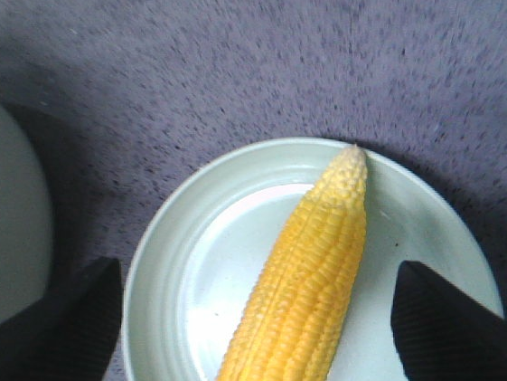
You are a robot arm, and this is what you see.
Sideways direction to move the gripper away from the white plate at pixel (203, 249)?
Right
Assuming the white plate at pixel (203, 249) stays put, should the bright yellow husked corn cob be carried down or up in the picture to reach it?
Up
